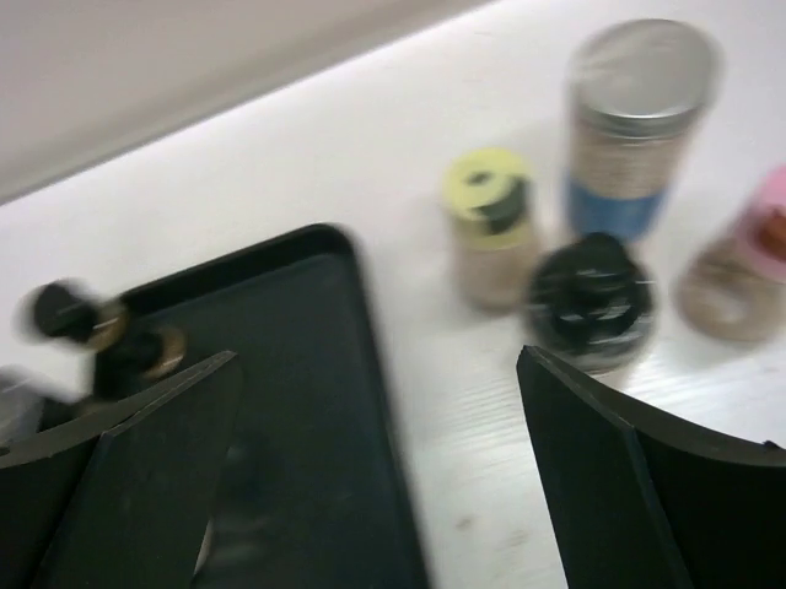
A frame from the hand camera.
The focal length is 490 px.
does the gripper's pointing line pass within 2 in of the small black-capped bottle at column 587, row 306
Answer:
No.
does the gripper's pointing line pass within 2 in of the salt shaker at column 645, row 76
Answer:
No.
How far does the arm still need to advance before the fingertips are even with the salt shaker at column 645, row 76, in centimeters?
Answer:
Looks like 11.8 cm.
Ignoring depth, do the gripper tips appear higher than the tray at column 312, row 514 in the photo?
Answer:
Yes.
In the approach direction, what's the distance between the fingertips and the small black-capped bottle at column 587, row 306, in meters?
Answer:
Around 0.045 m to go.
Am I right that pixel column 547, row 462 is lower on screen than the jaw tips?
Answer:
Yes.
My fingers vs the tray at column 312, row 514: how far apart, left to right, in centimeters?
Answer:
4.9 cm to the left, more or less.
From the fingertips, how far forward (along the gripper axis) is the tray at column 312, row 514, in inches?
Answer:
The tray at column 312, row 514 is 0.6 in ahead.
